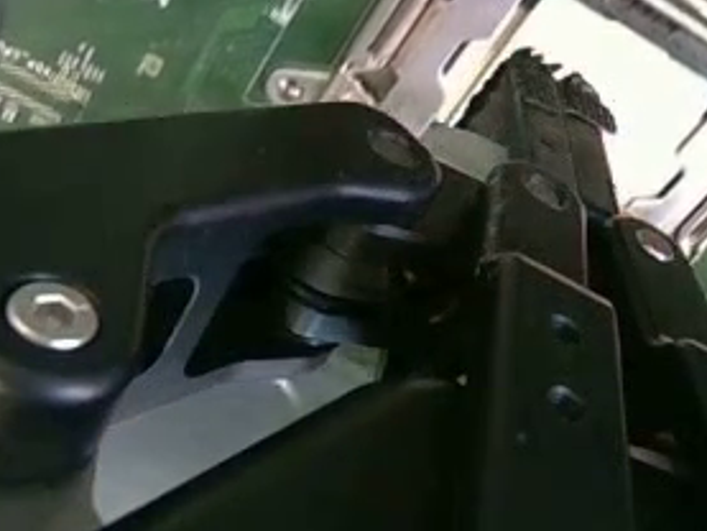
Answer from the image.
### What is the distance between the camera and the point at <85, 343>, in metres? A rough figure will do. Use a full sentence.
The camera's distance to the point at <85, 343> comes out to 0.07 meters.

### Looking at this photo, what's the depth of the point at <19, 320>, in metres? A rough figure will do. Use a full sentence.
Seen from the camera, the point at <19, 320> lies at a depth of 0.07 meters.

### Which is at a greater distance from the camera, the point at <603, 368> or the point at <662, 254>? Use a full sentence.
As for the point at <603, 368> and the point at <662, 254>, the farther away is the point at <662, 254>.

